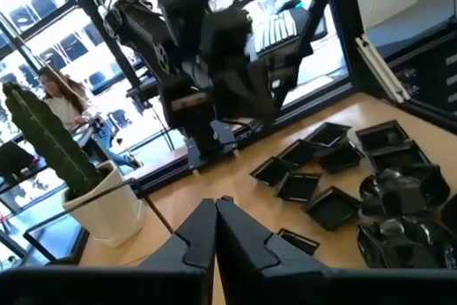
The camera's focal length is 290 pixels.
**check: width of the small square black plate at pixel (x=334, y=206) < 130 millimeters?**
yes

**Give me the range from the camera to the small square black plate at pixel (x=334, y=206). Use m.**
The small square black plate at pixel (x=334, y=206) sits about 0.399 meters away.

